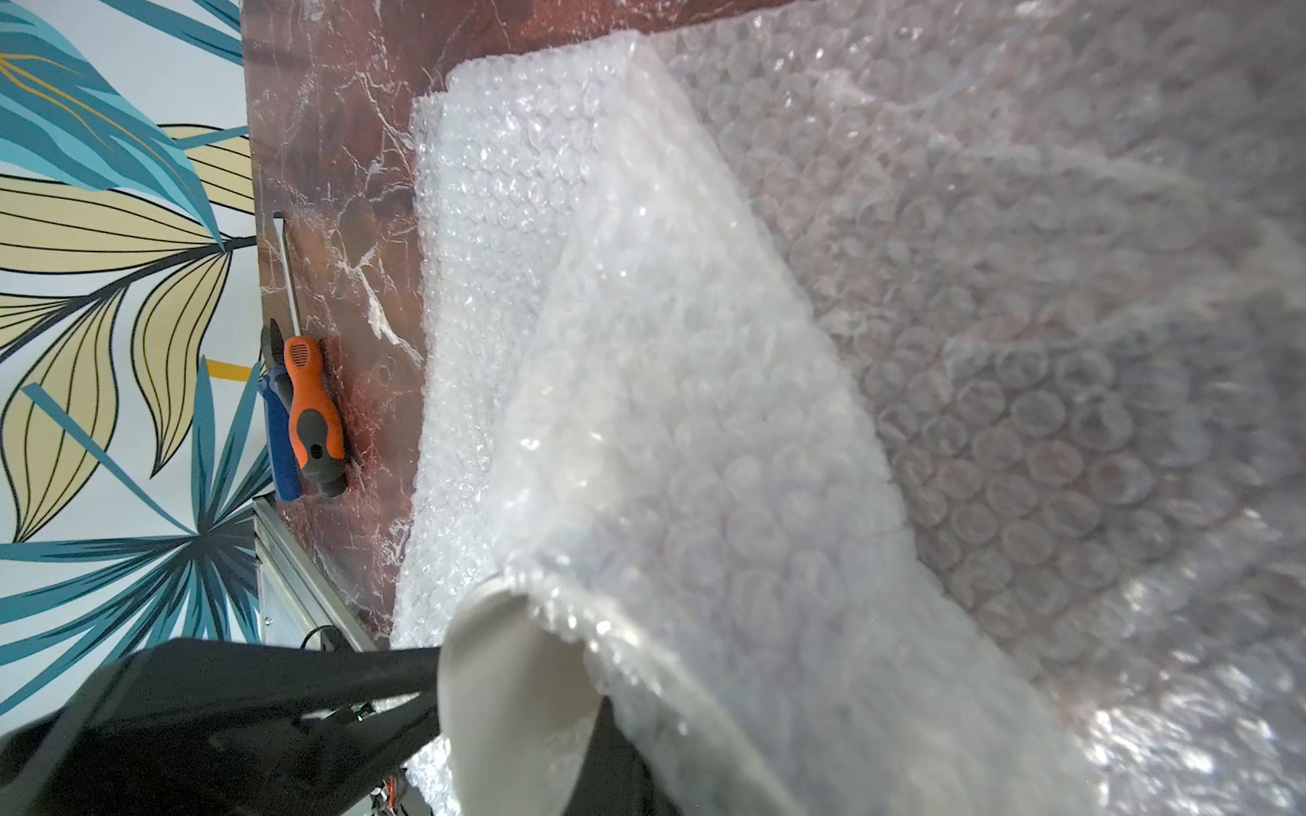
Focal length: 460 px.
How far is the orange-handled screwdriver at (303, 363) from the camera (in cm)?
33.7
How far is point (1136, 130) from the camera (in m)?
0.088
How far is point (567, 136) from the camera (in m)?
0.171
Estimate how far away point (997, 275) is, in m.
0.103
